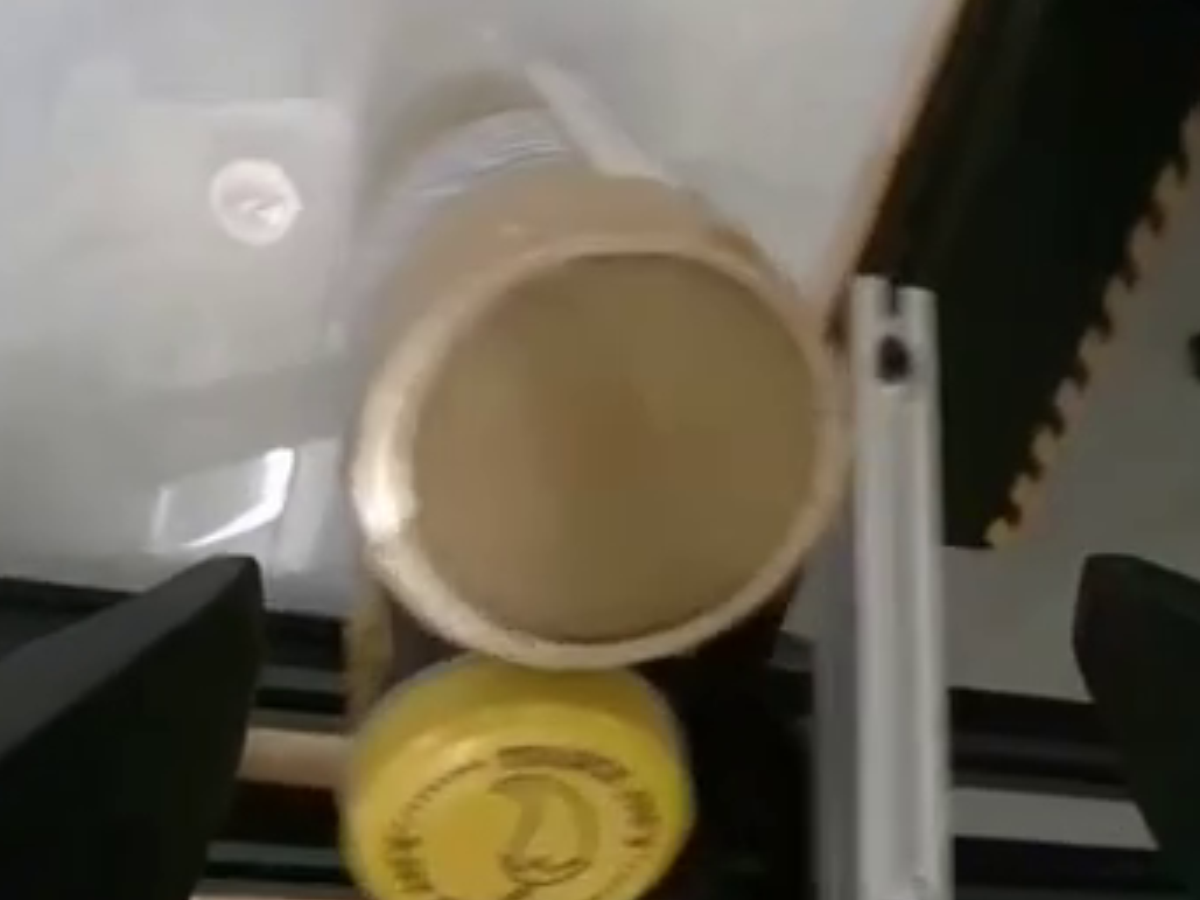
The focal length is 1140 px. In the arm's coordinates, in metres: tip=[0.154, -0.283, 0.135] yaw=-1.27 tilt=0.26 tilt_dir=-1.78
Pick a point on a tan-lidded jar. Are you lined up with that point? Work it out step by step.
Tan-lidded jar: pixel (582, 446)
Going straight down, the gripper lands at: (612, 472)
Gap right in the picture: about -0.004 m
Gap up in the picture: about 0.004 m
Picture right, in the arm's axes = (cos(yaw), sin(yaw)) = (cos(-1.27), sin(-1.27)) = (0.296, -0.955)
Picture up, in the arm's axes = (-sin(yaw), cos(yaw)) = (0.955, 0.296)
Move = gap right * picture right + gap up * picture up = -0.004 * (0.296, -0.955) + 0.004 * (0.955, 0.296) = (0.003, 0.005) m
New position = tip + move = (0.154, -0.283) + (0.003, 0.005) = (0.157, -0.278) m
Distance to move = sqrt(0.003^2 + 0.005^2) = 0.006 m
Lined up (within 0.02 m)? 0.006 < 0.02, so yes
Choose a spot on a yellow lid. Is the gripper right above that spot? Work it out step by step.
Yellow lid: pixel (519, 793)
Going straight down, the gripper lands at: (612, 472)
Gap right in the picture: about -0.012 m
Gap up in the picture: about -0.049 m
Picture right, in the arm's axes = (cos(yaw), sin(yaw)) = (cos(-1.27), sin(-1.27)) = (0.296, -0.955)
Picture up, in the arm's axes = (-sin(yaw), cos(yaw)) = (0.955, 0.296)
Move = gap right * picture right + gap up * picture up = -0.012 * (0.296, -0.955) + (-0.049) * (0.955, 0.296) = (-0.050, -0.003) m
New position = tip + move = (0.154, -0.283) + (-0.050, -0.003) = (0.104, -0.286) m
Distance to move = sqrt((-0.050)^2 + (-0.003)^2) = 0.050 m
Lined up (within 0.02 m)? 0.050 >= 0.02, so no
